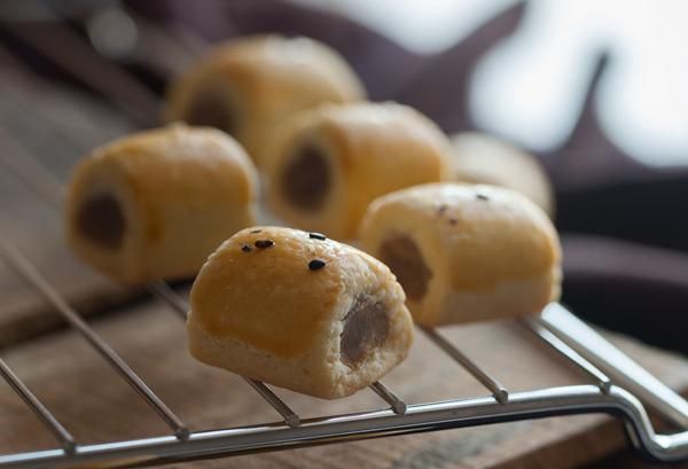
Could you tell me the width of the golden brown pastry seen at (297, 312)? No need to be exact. Around 0.03 m.
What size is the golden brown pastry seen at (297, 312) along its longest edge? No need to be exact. Around 0.04 m.
